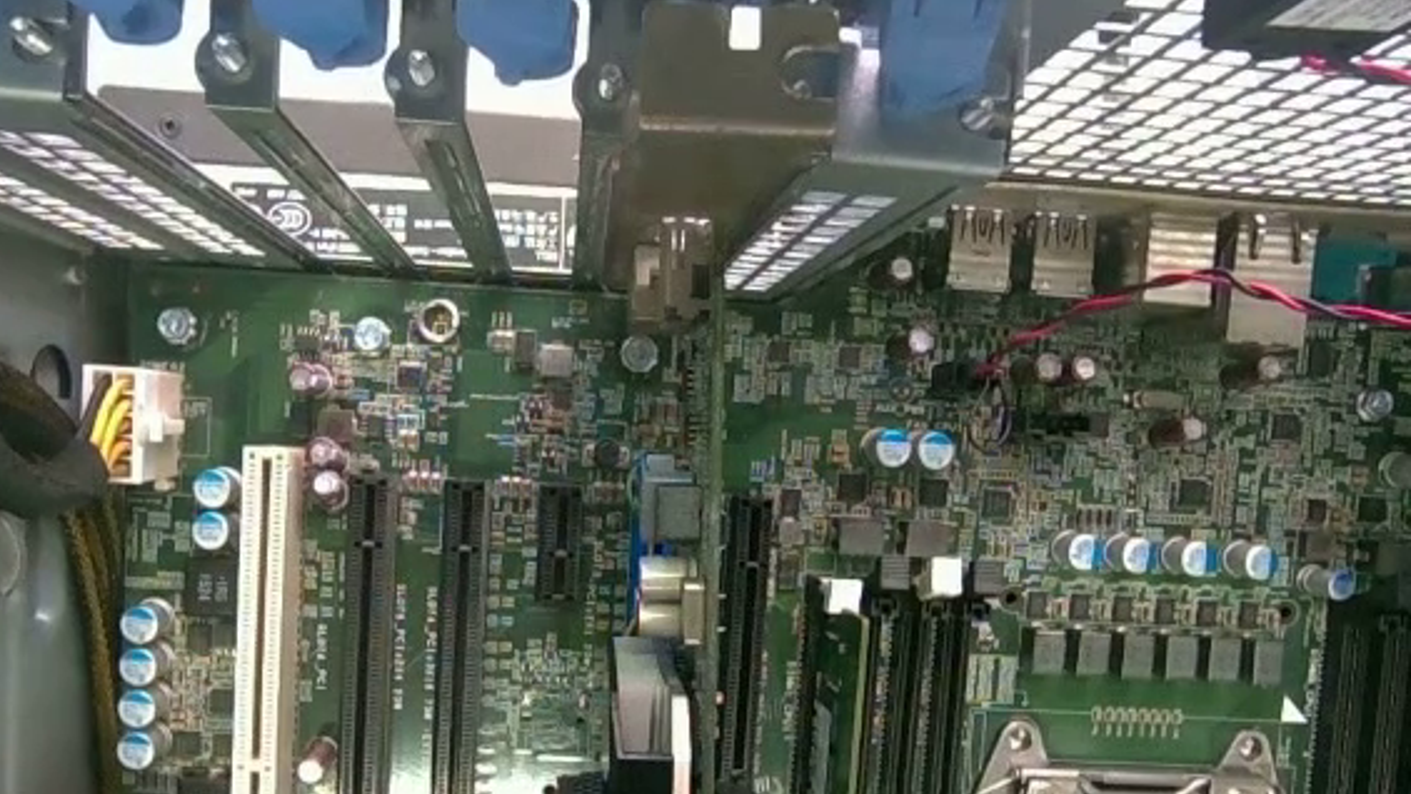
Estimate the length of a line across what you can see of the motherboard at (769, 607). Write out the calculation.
True size ≈ 27.2 cm
Edge pixels: (129, 576), (1326, 635)
Size in pixels = sqrt((1326 - 129)^2 + (635 - 576)^2) = 1198 px
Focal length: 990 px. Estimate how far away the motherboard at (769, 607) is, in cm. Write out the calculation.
Distance = focal length * true size / size in pixels = 990 * 27.2 / 1198 = 22.5 cm
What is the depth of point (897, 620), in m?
0.22
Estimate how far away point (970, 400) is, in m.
0.22
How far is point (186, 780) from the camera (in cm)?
21.3
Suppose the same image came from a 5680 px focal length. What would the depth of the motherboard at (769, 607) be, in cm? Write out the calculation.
Distance = focal length * true size / size in pixels = 5680 * 27.2 / 1198 = 129.0 cm
